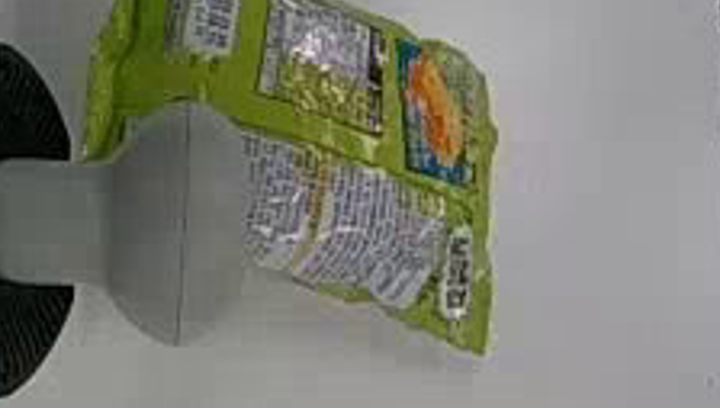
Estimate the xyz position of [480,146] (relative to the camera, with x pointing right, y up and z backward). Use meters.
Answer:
(0.064, 0.031, -0.385)

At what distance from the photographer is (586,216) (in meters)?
0.48

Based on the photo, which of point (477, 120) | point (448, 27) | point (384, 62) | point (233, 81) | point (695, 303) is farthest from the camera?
point (695, 303)

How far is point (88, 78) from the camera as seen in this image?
30.4cm

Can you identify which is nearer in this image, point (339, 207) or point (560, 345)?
point (339, 207)

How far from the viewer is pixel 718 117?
59.5 cm

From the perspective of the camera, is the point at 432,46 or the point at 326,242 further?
the point at 432,46

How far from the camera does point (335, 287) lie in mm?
329

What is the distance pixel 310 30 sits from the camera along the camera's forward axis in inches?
12.18

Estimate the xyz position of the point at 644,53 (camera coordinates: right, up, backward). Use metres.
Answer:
(0.215, 0.116, -0.558)

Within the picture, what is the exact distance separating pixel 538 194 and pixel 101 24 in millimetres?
285

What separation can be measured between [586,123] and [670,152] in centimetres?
9.0

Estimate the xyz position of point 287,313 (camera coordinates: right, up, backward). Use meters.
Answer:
(-0.036, -0.054, -0.342)

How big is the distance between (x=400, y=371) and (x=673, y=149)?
0.31 meters

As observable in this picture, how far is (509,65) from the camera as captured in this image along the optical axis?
1.544 ft

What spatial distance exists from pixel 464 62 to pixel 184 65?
0.18 meters

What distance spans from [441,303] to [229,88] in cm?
15.3

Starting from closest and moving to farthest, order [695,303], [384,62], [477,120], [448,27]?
[384,62] → [477,120] → [448,27] → [695,303]

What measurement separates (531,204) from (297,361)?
19.6 cm

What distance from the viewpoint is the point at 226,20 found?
0.28 meters

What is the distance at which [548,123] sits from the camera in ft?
1.57

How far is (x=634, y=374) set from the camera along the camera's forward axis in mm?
474

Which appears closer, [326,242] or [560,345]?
[326,242]
